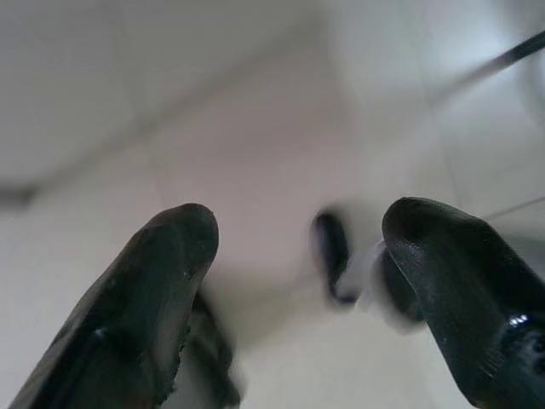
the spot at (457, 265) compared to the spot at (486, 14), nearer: The spot at (457, 265)
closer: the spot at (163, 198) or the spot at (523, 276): The spot at (523, 276)
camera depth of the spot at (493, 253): 6.7 cm
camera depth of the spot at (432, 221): 8.2 cm
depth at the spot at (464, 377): 7.0 cm
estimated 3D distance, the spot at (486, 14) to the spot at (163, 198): 80.2 cm
